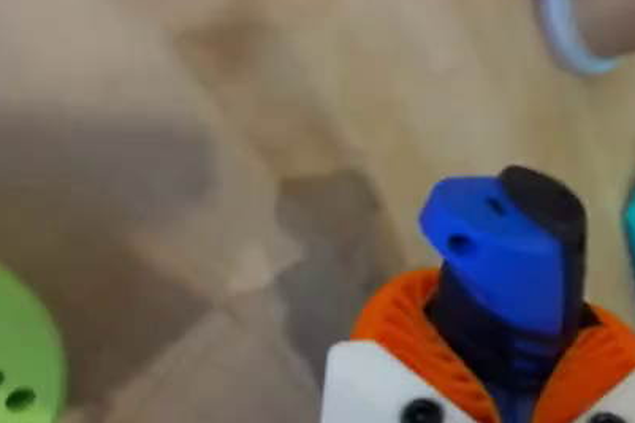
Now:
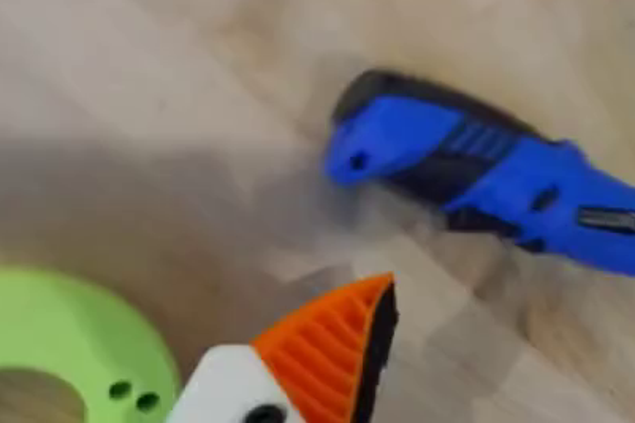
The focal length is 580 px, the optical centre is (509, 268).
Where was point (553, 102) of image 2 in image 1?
[494, 168]
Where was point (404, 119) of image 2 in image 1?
moved
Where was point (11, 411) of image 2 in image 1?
out of view
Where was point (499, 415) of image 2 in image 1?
out of view
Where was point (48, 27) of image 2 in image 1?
out of view
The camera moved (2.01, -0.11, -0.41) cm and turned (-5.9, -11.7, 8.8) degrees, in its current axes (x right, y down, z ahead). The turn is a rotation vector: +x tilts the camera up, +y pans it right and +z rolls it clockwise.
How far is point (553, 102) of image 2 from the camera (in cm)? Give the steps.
Match in image 1: (494, 168)
Lens distortion: small
Without the rotation = (494, 168) rotated by (5.9, 11.7, -8.8) degrees = (594, 98)
Shift in x = 594 - 553 = 41 px
Pixels from centre = 594 - 509 = 85 px
Depth = (focal length * move right - pixels from centre * move ahead) / shift = (580 * 2.01 - 85 * (-0.41)) / 41 = (1165.8 - (-34.85)) / 41 = 1200.65 / 41 = 29.3 cm
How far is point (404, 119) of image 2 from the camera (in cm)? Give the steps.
Match in image 1: it moved, so can't triangulate
Estimated depth: about 20.4 cm
